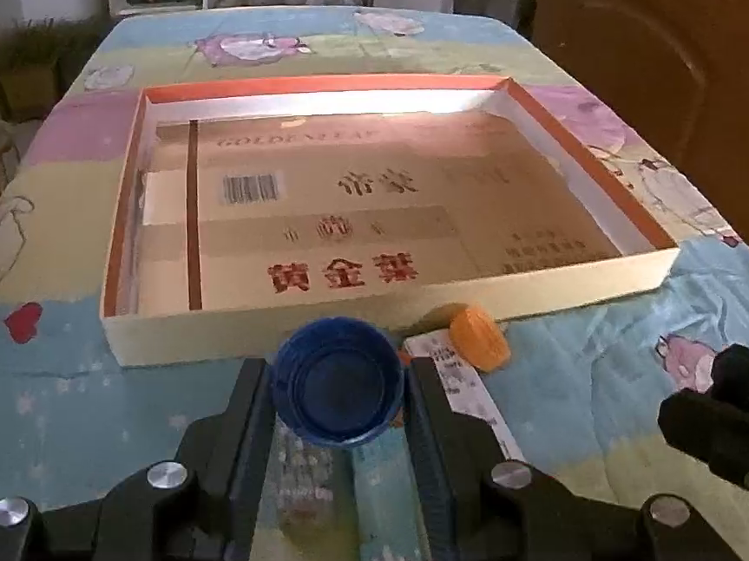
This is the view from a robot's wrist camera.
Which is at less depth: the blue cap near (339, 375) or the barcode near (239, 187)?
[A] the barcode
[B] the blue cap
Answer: B
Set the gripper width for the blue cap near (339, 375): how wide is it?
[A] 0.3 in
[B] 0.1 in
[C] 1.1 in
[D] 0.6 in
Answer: C
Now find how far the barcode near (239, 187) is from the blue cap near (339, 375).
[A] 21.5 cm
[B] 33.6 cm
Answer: A
